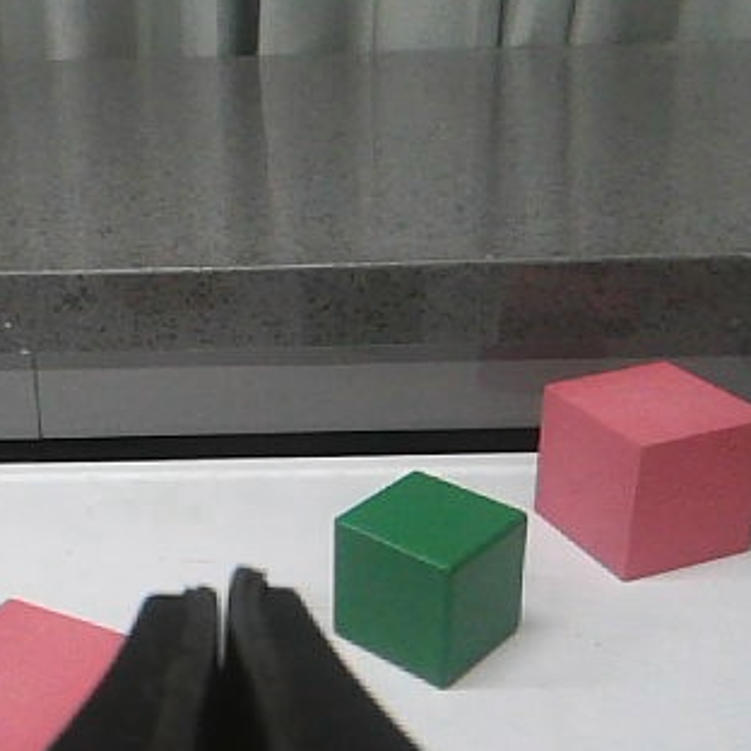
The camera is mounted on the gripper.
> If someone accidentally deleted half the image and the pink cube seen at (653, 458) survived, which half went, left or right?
Left.
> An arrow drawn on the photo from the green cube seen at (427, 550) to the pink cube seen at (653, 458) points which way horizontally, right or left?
Right.
